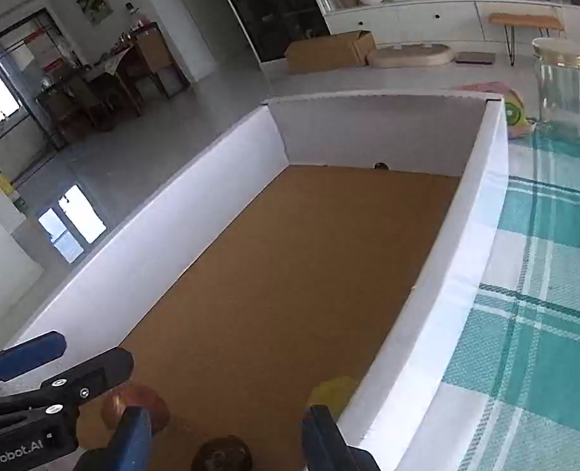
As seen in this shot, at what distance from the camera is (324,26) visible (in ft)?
9.325

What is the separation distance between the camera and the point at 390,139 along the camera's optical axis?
435mm

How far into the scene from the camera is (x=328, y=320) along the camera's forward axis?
308 millimetres

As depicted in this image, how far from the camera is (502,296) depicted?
11.03 inches

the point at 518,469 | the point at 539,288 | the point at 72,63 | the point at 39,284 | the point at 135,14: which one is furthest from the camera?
the point at 72,63

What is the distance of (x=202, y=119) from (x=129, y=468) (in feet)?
10.038

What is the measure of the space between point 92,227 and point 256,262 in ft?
6.768

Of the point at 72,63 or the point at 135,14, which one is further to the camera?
the point at 72,63

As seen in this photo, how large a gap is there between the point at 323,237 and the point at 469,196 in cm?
18.6

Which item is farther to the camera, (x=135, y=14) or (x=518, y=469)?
(x=135, y=14)

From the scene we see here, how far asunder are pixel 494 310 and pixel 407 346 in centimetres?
15.4

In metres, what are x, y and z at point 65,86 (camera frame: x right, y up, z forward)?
(-2.511, 1.905, 3.858)

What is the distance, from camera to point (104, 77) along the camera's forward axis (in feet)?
11.922

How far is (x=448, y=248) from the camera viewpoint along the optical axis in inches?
7.89

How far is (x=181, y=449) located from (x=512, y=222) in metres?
0.358

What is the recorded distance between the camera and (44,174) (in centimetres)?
378.2

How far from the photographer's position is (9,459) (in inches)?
3.80

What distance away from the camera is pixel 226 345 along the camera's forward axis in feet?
1.046

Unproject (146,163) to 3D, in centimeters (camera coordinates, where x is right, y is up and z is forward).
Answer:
(-98.8, 53.8, 262.0)

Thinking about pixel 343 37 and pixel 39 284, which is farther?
pixel 343 37

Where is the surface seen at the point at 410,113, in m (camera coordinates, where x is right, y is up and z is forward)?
(0.132, 0.135, 0.398)

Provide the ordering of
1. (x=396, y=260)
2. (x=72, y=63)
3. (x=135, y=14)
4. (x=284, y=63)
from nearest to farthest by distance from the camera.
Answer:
(x=396, y=260)
(x=284, y=63)
(x=135, y=14)
(x=72, y=63)

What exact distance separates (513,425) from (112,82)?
14.502ft
